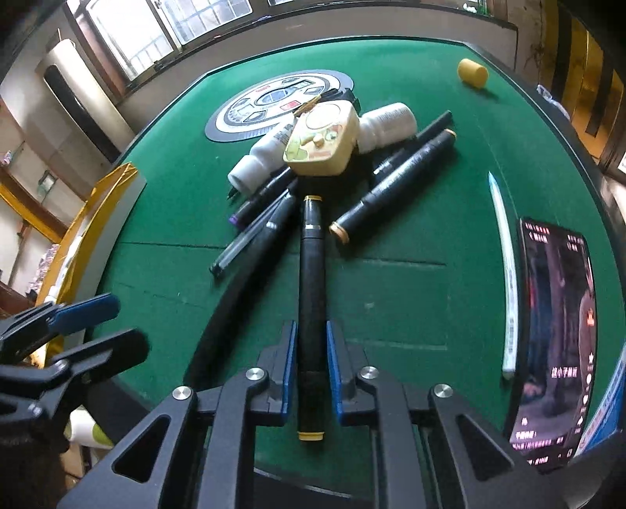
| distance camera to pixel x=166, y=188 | 25 cm |
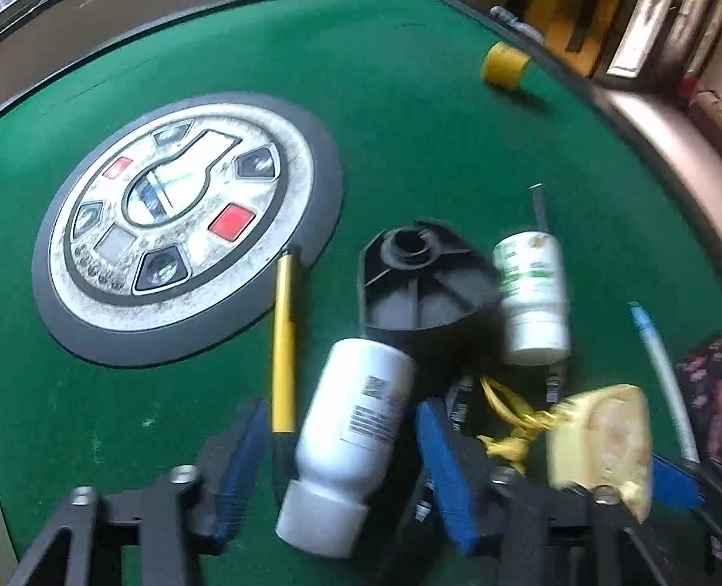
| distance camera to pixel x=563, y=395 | 15 cm |
